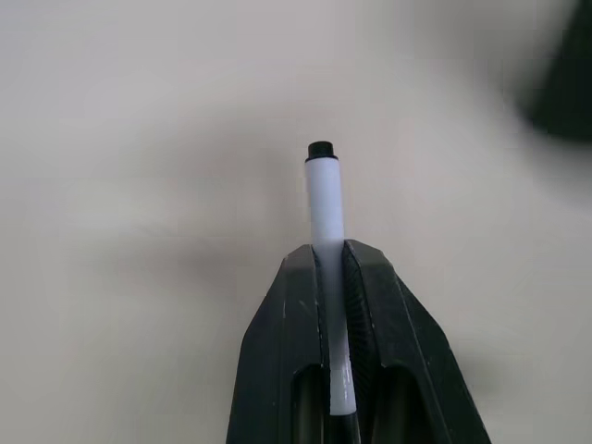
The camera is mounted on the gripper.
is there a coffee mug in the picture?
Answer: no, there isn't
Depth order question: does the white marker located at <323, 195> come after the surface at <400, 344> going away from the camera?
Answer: Yes.
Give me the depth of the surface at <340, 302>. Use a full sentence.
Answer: The estimated depth of the surface at <340, 302> from the camera is 3.5 in.
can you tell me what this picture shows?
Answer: a black gripper holds a thin whitish stick with a black tip, like a marker, over a plain pale surface, with a blurry dark object in the top right corner.
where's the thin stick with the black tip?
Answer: it's between the two black jaws of the gripper.
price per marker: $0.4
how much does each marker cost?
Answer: $0.4
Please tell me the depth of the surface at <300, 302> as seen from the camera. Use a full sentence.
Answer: The distance between the lens and the surface at <300, 302> is 2.7 in.
